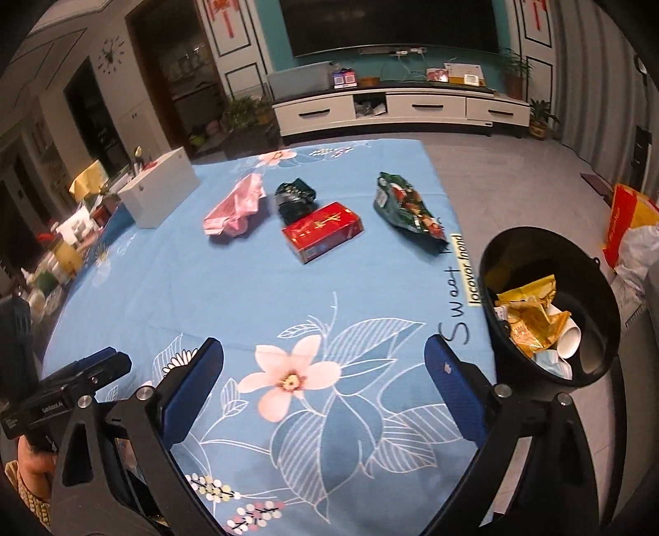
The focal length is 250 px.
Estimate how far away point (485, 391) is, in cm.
6.3
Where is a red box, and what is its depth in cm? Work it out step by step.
Pixel: (333, 224)
Endpoints: (292, 247), (354, 213)
Apparent span = √((354 − 292)² + (247 − 213)²) = 71 px
True span ≈ 9.0 cm
Depth = focal length × true span ÷ apparent span = 250 × 9.0 ÷ 71 = 31.7 cm
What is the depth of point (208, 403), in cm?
20.6
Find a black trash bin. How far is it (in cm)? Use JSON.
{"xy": [520, 255], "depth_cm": 28.9}
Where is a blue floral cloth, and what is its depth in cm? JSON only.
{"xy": [325, 429], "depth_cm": 17.7}
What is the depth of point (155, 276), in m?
0.361
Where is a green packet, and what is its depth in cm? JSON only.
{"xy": [399, 203], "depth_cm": 27.7}
